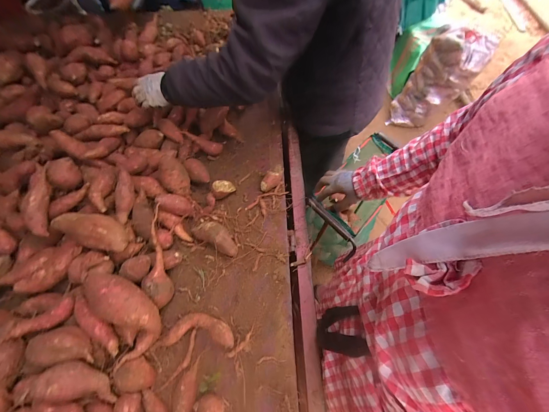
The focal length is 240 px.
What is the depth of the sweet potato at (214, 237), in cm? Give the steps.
Edges: (191, 228), (237, 254)
True span ≈ 13.3 cm
Span in pixels = √((237 - 191)² + (254 - 228)²) = 53 px
Distance from the camera = focal length · true span / span in pixels = 240 · 13.3 / 53 = 60.2 cm
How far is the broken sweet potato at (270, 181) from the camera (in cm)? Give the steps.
Edges: (276, 171), (263, 192)
True span ≈ 7.0 cm
Span in pixels = √((276 - 263)² + (192 - 171)²) = 25 px
Distance from the camera = focal length · true span / span in pixels = 240 · 7.0 / 25 = 67.2 cm
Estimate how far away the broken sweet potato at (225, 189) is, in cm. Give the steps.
Edges: (211, 189), (236, 189)
True span ≈ 7.1 cm
Span in pixels = 236 - 211 = 25 px
Distance from the camera = focal length · true span / span in pixels = 240 · 7.1 / 25 = 68.2 cm
